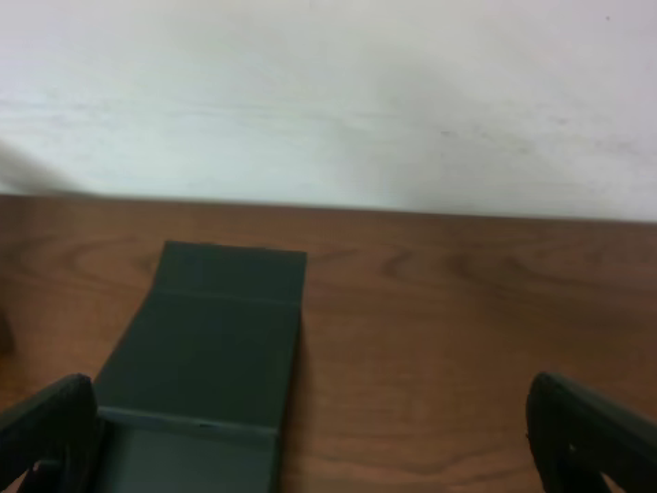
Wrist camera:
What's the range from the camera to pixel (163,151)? 0.604 m.
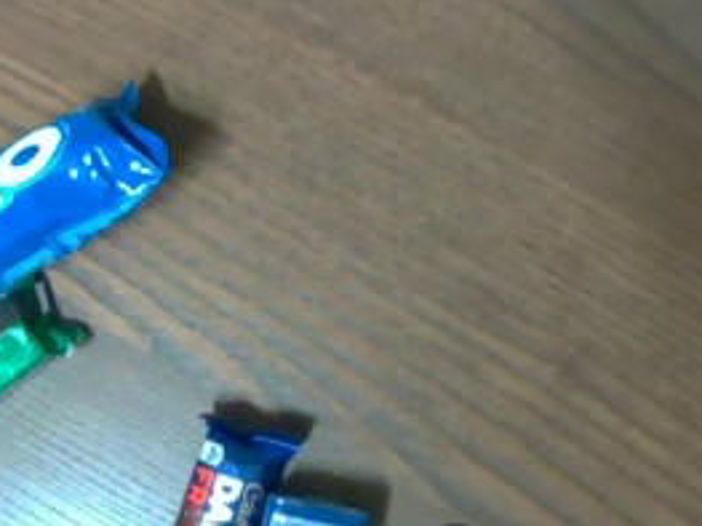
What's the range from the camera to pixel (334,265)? 0.357 m.
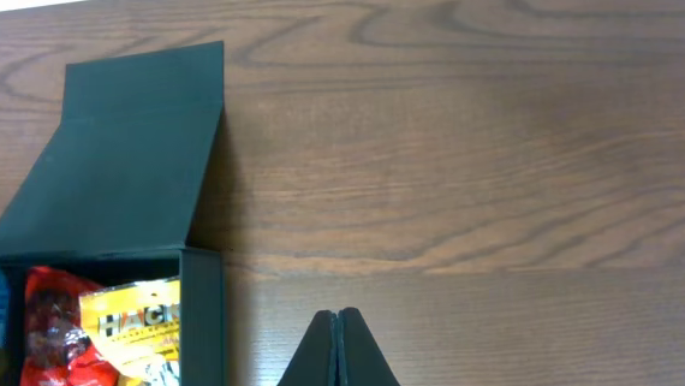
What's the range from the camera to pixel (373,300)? 0.367 m.
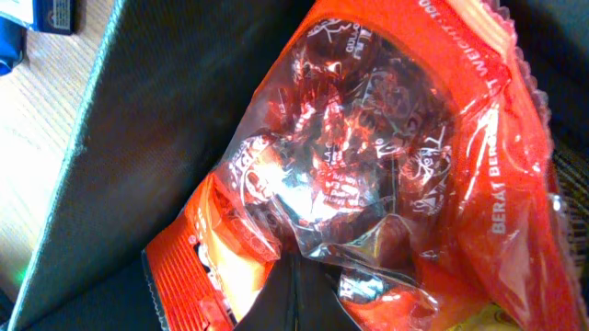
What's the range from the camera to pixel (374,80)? 0.084 m.
